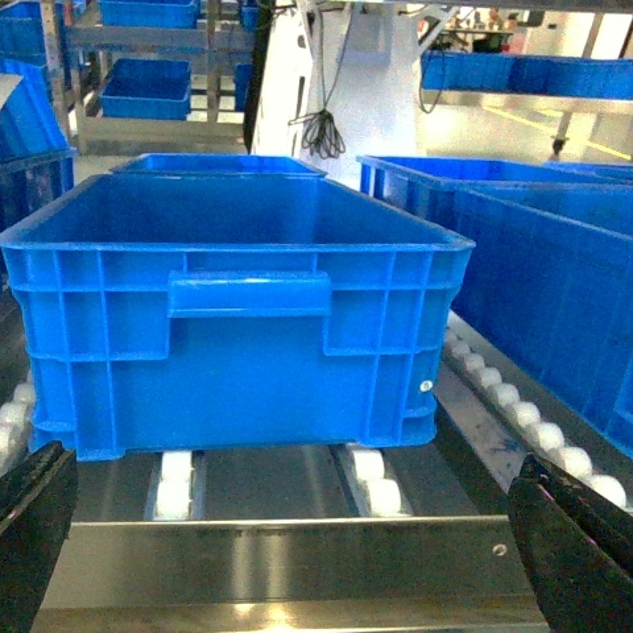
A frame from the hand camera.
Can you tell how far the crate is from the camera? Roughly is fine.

Approximately 0.36 m.

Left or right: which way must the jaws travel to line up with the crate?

Left, judging by the image.

